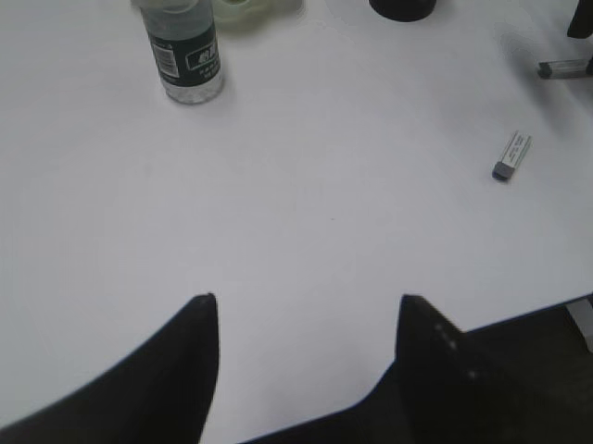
From the camera's view, which of left or right makes the statement 'the grey-and-white eraser lies to the ___ of the bottle at (180, 25)' true?
right
Sweeping a sheet leftward across the whole view, which ends up covered first: the bottle at (180, 25) or the grey-and-white eraser?
the grey-and-white eraser
